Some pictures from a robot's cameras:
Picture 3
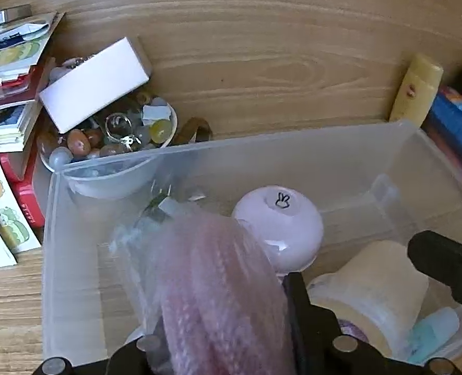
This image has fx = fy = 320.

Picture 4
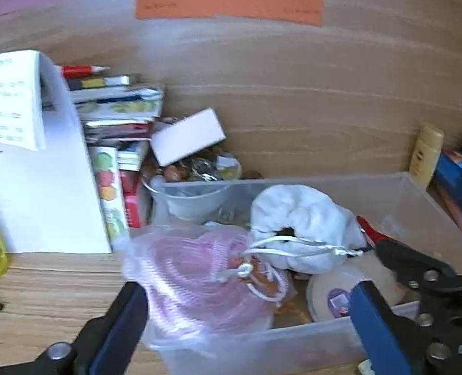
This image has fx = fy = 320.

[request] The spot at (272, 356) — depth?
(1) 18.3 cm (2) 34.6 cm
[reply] (1) 18.3 cm
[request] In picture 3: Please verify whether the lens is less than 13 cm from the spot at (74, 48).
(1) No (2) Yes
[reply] (1) No
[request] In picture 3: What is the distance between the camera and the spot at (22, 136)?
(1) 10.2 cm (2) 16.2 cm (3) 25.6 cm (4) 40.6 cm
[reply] (2) 16.2 cm
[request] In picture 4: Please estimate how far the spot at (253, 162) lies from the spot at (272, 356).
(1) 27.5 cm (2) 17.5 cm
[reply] (1) 27.5 cm
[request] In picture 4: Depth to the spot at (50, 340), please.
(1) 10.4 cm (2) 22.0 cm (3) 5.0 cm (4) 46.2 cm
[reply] (2) 22.0 cm
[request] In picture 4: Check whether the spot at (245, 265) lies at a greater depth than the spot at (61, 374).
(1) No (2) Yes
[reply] (2) Yes
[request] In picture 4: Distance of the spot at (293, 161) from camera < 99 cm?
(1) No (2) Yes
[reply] (2) Yes
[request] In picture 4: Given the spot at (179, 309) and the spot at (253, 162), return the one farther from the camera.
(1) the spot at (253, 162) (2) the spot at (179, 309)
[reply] (1) the spot at (253, 162)
